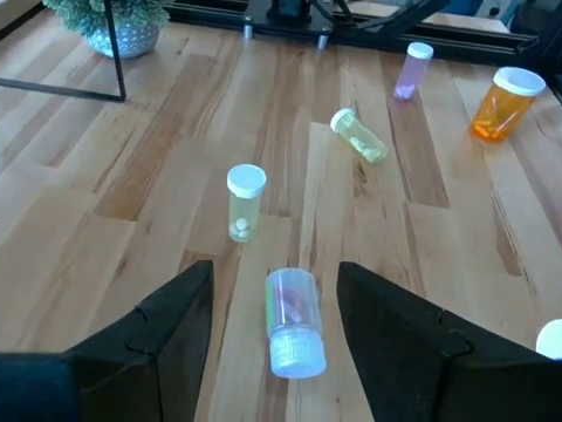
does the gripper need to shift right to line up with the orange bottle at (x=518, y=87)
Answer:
yes
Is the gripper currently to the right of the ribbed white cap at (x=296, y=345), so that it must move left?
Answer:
no
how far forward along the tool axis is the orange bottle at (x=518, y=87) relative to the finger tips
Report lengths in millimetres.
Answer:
roughly 294mm
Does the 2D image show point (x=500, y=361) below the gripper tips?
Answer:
yes
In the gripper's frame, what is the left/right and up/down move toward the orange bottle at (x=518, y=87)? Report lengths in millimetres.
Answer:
254mm right, 47mm up
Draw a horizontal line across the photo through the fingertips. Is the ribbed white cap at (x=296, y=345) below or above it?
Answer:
below
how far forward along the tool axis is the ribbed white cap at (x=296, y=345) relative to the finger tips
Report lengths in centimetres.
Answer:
roughly 8.4cm
